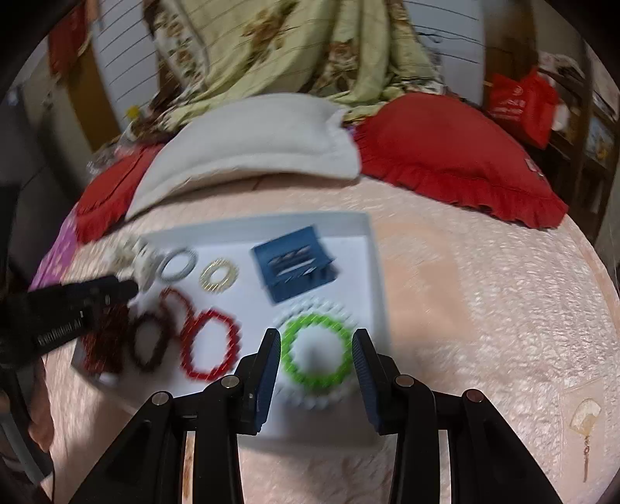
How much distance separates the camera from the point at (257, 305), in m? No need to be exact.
0.21 meters
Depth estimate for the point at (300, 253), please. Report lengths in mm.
215 millimeters
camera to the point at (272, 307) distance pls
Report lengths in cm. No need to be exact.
21 centimeters
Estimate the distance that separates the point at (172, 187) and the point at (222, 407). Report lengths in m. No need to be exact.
0.37 meters
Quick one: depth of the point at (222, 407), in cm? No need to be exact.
6 centimeters
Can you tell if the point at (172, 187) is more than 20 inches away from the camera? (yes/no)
no
